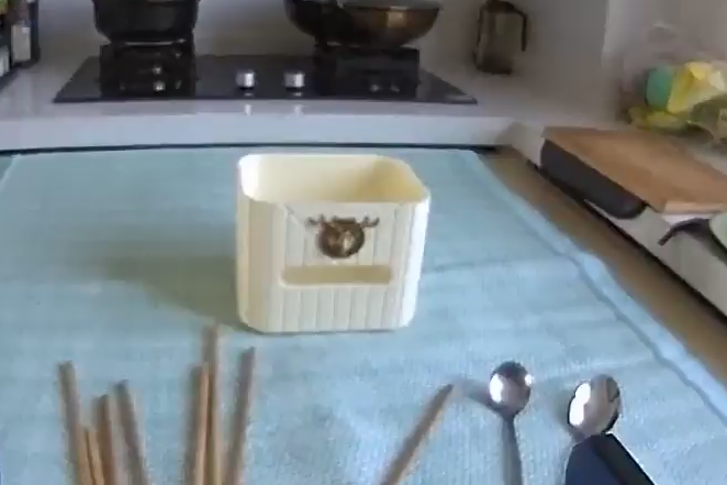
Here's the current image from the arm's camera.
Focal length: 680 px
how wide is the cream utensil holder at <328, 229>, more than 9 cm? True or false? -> True.
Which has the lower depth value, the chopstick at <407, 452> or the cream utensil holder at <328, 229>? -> The chopstick.
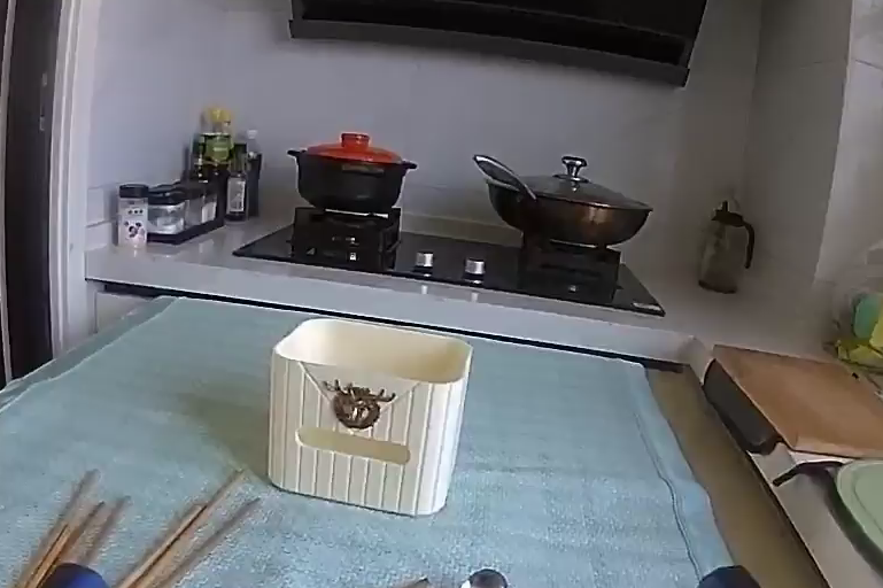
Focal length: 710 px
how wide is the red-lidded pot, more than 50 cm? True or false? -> False.
